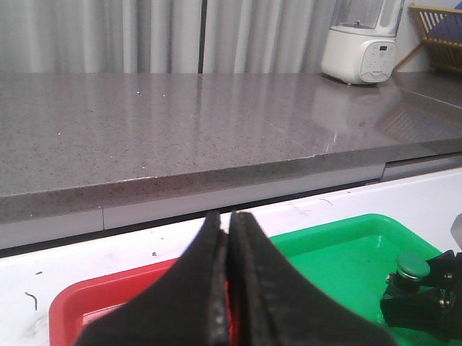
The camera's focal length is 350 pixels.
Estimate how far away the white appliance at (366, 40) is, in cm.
121.7
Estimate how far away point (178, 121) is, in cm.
75.3
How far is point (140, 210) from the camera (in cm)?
55.7
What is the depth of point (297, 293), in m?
0.07
